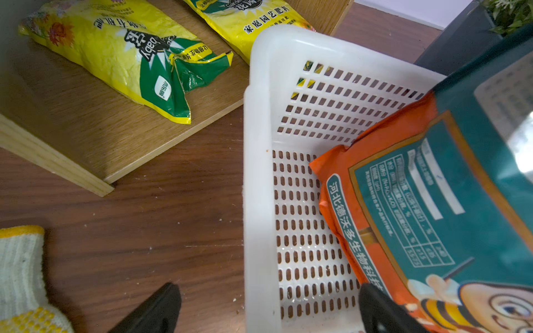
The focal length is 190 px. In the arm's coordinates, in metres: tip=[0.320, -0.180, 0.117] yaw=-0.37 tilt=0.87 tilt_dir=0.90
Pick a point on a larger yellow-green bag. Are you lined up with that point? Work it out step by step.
Larger yellow-green bag: at (119, 37)
Going straight down, the gripper lands at: (266, 281)
Gap right in the picture ~ -0.112 m
Gap up in the picture ~ 0.164 m
Picture right, in the arm's axes = (cos(yaw), sin(yaw)) = (cos(-0.37), sin(-0.37)) = (0.932, -0.362)
Picture up, in the arm's axes = (-sin(yaw), cos(yaw)) = (0.362, 0.932)
Move = gap right * picture right + gap up * picture up = -0.112 * (0.932, -0.362) + 0.164 * (0.362, 0.932) = (-0.045, 0.193) m
Target = tip + move = (0.320, -0.180) + (-0.045, 0.193) = (0.275, 0.013) m
Distance to move = sqrt((-0.045)**2 + 0.193**2) = 0.198 m
Lined up (within 0.02 m)? 0.198 >= 0.02, so no
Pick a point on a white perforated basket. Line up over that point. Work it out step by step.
White perforated basket: at (324, 87)
Going straight down, the gripper lands at: (266, 281)
Gap right in the picture ~ 0.057 m
Gap up in the picture ~ 0.140 m
Picture right, in the arm's axes = (cos(yaw), sin(yaw)) = (cos(-0.37), sin(-0.37)) = (0.932, -0.362)
Picture up, in the arm's axes = (-sin(yaw), cos(yaw)) = (0.362, 0.932)
Move = gap right * picture right + gap up * picture up = 0.057 * (0.932, -0.362) + 0.140 * (0.362, 0.932) = (0.104, 0.110) m
Target = tip + move = (0.320, -0.180) + (0.104, 0.110) = (0.424, -0.070) m
Distance to move = sqrt(0.104**2 + 0.110**2) = 0.151 m
Lined up before moving (within 0.02 m)? 0.151 >= 0.02, so no
